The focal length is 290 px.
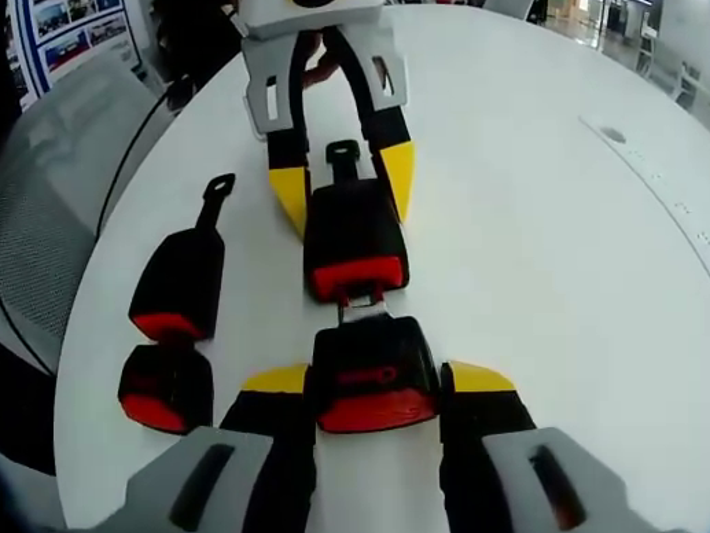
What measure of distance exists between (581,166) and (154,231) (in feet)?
1.301

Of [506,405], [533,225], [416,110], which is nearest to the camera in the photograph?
[506,405]

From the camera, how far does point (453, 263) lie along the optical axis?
0.527 feet

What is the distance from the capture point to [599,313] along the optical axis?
0.406ft

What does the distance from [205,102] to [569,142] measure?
1.856 ft

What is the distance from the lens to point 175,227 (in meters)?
0.214

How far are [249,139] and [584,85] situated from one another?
56.5 cm

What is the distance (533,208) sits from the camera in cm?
17.6

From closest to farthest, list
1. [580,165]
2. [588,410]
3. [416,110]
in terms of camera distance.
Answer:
[588,410], [580,165], [416,110]

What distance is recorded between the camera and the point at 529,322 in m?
0.132

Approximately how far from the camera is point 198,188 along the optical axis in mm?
242

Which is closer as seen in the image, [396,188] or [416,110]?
[396,188]

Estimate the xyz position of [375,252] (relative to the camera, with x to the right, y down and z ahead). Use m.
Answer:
(0.010, -0.007, 0.134)

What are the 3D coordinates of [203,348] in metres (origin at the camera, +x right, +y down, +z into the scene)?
(-0.087, 0.049, 0.148)

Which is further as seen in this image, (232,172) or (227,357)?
(232,172)

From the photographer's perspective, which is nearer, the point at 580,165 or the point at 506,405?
the point at 506,405

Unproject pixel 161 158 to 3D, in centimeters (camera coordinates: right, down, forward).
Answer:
(-26.1, -13.6, 30.6)

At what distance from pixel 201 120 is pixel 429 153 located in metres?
0.354

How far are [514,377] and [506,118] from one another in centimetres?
26.5

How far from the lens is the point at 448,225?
0.176 meters

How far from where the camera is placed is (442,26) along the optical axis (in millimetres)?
593

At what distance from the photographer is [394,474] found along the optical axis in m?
0.102

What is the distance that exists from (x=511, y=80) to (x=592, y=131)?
0.160 m
